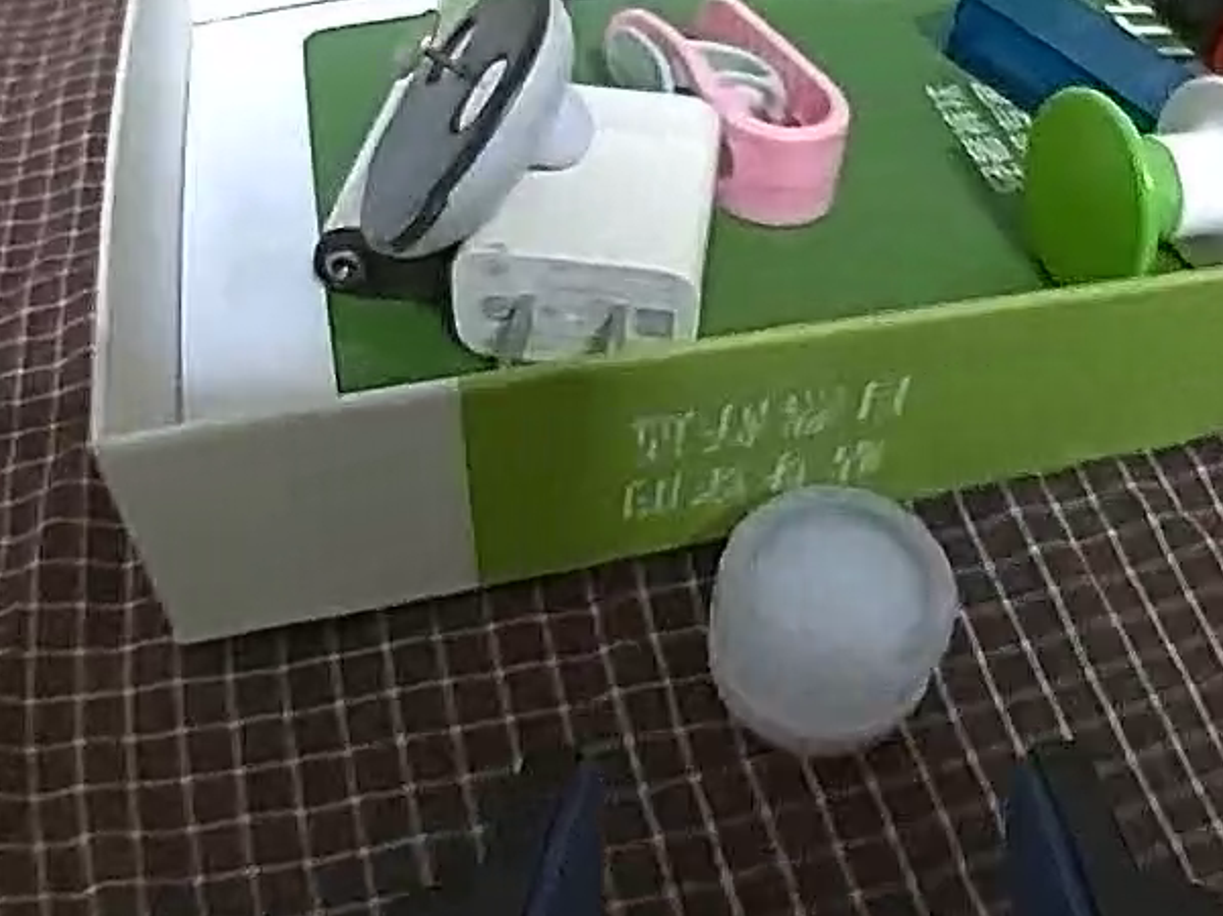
> Which direction, right or left, in the image should the white plug be carried to place it onto the frosted round cap at <833, 621>?
right
> Seen by the camera, which item is not farther left, the frosted round cap at <833, 621> or the white plug?
the frosted round cap
> Moving sideways, through which edge could the blue case at <1077, 51> leave the frame after the shorter trip: left or right?
right
